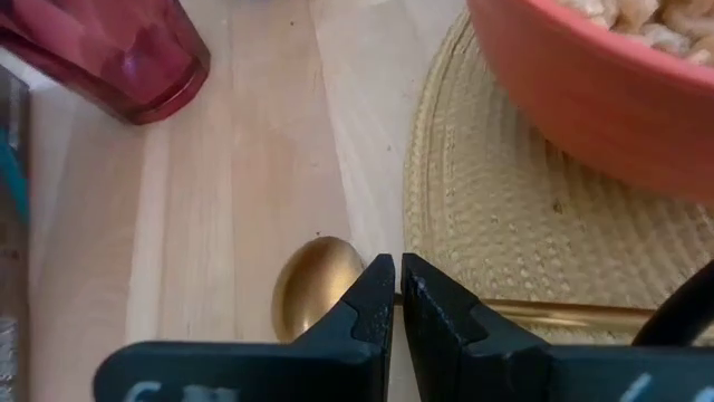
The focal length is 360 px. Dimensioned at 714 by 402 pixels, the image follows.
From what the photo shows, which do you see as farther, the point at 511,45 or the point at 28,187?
the point at 28,187

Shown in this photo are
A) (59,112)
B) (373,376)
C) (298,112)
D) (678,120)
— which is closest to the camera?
(373,376)

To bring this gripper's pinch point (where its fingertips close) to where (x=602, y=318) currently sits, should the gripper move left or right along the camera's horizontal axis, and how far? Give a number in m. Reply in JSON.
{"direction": "right", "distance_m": 0.061}

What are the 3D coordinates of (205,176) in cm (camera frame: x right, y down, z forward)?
(-7.0, -1.3, 16.3)

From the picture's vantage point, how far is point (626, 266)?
4.36 inches

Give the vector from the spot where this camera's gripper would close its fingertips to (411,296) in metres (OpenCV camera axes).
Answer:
(0.002, 0.003, -0.022)

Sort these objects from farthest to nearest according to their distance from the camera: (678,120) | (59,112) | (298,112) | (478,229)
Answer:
(59,112), (298,112), (478,229), (678,120)

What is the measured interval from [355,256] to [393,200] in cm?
2.6

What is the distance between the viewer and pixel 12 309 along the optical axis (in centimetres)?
14.1

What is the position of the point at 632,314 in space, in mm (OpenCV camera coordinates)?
(79, 32, 104)

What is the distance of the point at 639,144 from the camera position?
75 mm

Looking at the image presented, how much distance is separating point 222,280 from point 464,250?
3.66 inches

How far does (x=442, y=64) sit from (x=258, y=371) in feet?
0.503

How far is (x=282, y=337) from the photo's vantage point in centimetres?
12.4

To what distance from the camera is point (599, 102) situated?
7.1 cm

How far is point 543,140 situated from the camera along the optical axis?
13.4cm

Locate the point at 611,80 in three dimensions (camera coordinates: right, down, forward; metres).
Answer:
(0.044, -0.022, 0.063)

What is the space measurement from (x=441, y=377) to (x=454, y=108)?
111 millimetres

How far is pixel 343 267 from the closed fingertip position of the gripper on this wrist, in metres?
0.025

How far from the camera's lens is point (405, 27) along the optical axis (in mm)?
173

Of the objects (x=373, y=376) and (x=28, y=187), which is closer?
(x=373, y=376)

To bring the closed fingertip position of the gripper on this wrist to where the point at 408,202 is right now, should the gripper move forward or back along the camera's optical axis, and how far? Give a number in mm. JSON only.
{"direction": "forward", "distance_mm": 28}

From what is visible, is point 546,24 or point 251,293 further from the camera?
point 251,293

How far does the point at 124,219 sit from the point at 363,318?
0.146m

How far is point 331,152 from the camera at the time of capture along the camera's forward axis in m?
0.154

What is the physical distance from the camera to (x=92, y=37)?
5.54 inches

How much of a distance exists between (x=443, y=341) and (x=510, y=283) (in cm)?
6.2
